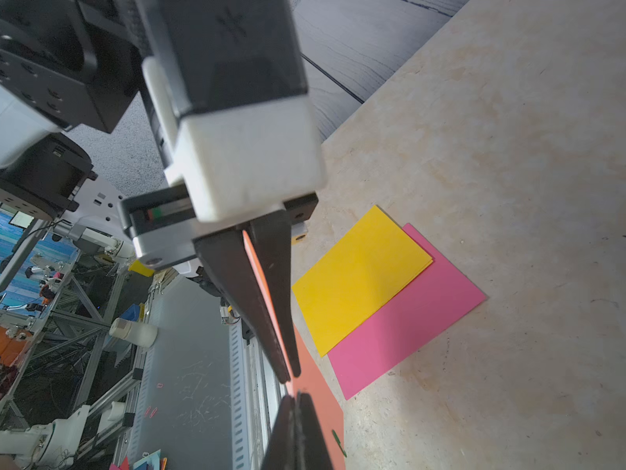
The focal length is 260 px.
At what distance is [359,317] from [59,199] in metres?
0.42

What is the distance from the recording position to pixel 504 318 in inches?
11.24

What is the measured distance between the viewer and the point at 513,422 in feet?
0.80

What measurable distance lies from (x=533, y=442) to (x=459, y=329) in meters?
0.10

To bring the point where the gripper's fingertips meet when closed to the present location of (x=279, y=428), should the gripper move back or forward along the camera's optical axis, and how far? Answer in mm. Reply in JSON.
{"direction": "back", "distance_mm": 20}

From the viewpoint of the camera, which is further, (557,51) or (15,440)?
(15,440)

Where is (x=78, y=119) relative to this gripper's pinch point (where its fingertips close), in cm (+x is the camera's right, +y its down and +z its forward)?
(-14.8, -12.6, 7.4)

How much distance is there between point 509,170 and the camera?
35.5 centimetres

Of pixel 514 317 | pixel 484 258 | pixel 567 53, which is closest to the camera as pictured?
pixel 514 317

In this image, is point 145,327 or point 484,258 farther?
point 145,327

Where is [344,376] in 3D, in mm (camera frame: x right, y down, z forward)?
(42, 182, 357)

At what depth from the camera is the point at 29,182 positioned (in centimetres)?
28.5

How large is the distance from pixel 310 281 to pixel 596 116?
1.354 ft

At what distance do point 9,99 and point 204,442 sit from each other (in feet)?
1.69

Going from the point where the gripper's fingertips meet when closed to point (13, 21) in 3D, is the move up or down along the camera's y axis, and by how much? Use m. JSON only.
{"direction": "up", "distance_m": 0.146}

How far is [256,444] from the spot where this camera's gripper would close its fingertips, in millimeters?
391

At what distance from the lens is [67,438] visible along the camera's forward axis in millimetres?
680

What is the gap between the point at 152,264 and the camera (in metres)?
0.11

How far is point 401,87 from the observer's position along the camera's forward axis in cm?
57.2

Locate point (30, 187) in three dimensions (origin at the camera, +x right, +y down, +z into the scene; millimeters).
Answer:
(-326, -52, 287)

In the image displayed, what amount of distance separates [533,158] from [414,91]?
0.881ft

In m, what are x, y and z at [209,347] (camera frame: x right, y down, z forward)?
(-0.234, 0.237, 0.566)

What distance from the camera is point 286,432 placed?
70 mm

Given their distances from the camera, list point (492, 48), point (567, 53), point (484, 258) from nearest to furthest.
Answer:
point (484, 258) < point (567, 53) < point (492, 48)

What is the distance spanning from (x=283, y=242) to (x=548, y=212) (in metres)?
0.33

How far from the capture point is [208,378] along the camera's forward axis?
0.52m
